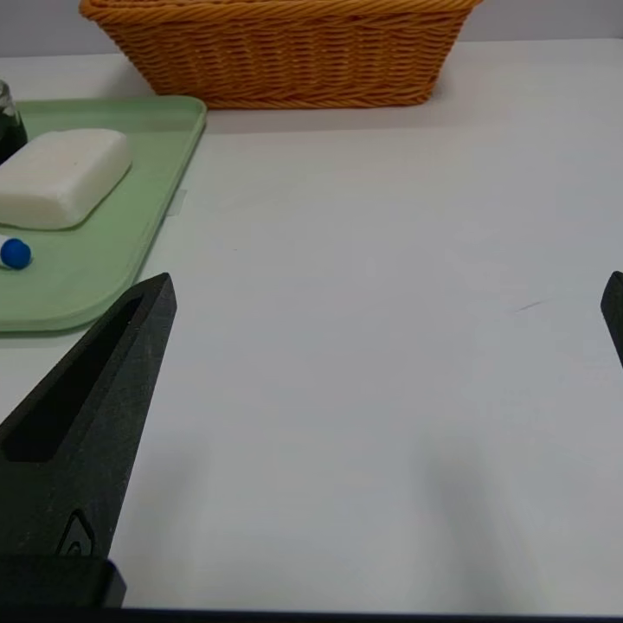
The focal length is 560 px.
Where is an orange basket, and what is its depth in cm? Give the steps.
Pixel: (282, 53)
Endpoints: (125, 54), (447, 54)
Apparent size = 447 - 125 = 322 px
Actual size ≈ 24.4 cm
Distance from the camera = focal length · actual size / apparent size = 560 · 24.4 / 322 = 42.4 cm
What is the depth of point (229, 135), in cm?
42.6
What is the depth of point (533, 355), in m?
0.249
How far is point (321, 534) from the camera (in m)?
0.191
